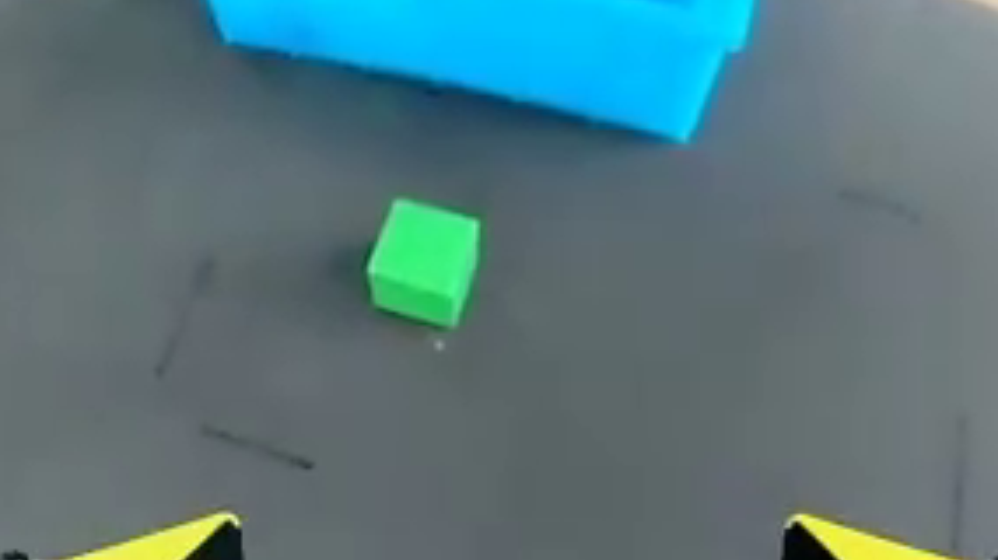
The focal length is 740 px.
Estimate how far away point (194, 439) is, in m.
0.24
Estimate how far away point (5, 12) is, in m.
0.32
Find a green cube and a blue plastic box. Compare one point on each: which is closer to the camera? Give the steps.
Green cube: pixel (428, 257), depth: about 24.3 cm
Blue plastic box: pixel (442, 36), depth: about 28.0 cm
Comparison: 24.3 < 28.0
Closer: green cube
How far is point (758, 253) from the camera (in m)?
0.28
